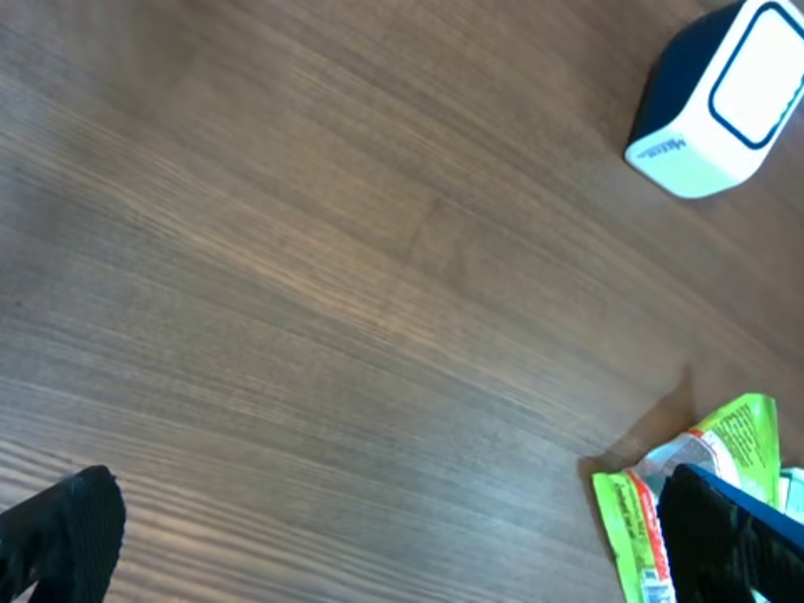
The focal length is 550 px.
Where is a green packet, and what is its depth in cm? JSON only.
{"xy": [731, 444], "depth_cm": 41.9}
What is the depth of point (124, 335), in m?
0.279
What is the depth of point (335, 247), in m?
0.328
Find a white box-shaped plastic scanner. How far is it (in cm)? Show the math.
Pixel: (734, 72)
Endpoints: (662, 56), (781, 128)
Span in pixels = sqrt((781 - 662)^2 + (128 - 56)^2) = 139 px
Actual span ≈ 10.1 cm
Depth = focal length * actual span / span in pixels = 550 * 10.1 / 139 = 40.0 cm
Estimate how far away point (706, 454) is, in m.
0.412
